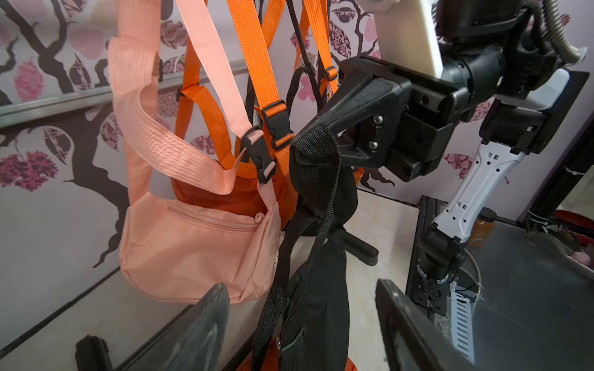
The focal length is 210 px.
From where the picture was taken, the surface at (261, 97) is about 0.299 metres away.
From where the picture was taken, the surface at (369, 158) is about 0.167 metres away.
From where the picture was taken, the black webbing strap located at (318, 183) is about 0.157 metres away.
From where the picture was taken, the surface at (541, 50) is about 0.176 metres away.
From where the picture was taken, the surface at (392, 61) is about 0.160 metres away.
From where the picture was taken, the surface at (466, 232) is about 0.428 metres away.
